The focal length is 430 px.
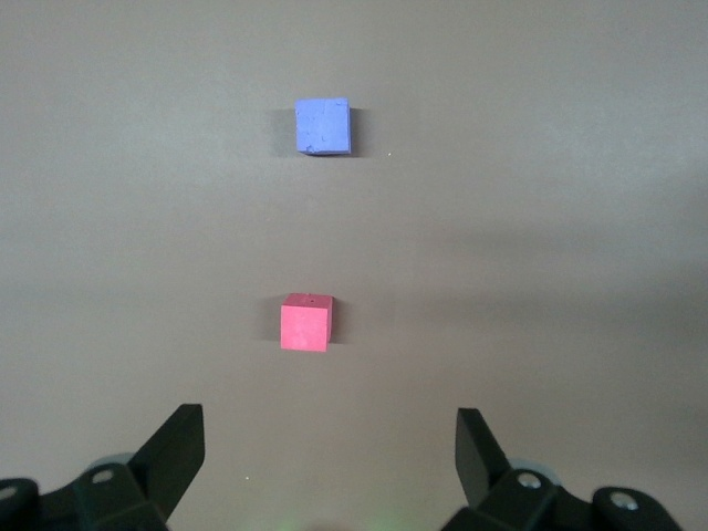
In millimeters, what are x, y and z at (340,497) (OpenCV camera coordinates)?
(-27, 353, 663)

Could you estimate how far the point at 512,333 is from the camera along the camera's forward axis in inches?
23.65

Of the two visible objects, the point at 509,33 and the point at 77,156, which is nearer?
the point at 509,33

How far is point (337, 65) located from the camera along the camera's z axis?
21.26 inches

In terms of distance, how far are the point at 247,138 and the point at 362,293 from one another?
0.26 metres

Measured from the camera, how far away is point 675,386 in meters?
0.61

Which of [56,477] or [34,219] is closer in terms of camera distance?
[34,219]

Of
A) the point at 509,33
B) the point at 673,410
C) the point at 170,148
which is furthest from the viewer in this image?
the point at 673,410

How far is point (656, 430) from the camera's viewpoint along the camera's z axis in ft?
2.04

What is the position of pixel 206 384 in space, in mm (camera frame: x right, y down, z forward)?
(-224, 169, 633)

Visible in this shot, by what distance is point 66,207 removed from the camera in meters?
0.59

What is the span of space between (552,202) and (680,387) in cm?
33.2

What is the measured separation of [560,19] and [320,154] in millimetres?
337

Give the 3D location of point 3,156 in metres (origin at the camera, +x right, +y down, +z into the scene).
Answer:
(-0.479, -0.154, 0.577)

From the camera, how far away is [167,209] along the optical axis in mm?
584

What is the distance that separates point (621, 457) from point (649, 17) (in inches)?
23.52

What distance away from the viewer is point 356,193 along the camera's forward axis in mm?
571

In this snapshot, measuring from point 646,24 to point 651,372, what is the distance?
45.7cm

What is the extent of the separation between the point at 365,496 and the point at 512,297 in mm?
379

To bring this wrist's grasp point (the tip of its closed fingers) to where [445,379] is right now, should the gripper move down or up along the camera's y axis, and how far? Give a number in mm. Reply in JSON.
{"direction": "down", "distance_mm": 96}

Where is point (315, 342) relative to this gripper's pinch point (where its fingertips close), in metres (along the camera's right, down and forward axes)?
(-0.043, 0.031, 0.389)

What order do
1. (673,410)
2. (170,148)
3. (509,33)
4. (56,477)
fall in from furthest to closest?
(56,477), (673,410), (170,148), (509,33)

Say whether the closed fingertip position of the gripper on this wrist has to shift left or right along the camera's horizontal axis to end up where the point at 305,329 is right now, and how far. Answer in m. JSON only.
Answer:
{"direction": "left", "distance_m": 0.056}

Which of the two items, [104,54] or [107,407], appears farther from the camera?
[107,407]

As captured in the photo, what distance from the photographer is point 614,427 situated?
62.3 cm

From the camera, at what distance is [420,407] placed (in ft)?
2.06

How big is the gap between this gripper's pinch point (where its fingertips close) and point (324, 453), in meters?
0.53
